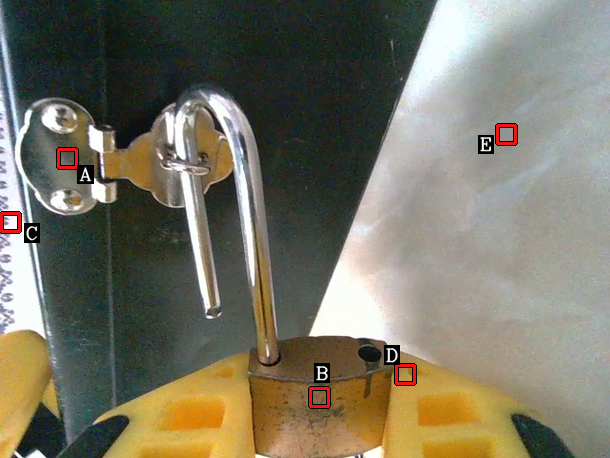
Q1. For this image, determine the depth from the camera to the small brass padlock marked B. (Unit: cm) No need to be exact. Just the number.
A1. 7

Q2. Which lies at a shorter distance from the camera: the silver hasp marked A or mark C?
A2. silver hasp marked A

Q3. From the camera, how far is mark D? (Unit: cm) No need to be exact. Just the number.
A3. 8

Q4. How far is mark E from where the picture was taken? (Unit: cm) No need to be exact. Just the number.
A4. 8

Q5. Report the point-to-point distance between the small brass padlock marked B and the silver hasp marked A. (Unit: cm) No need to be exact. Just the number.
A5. 7

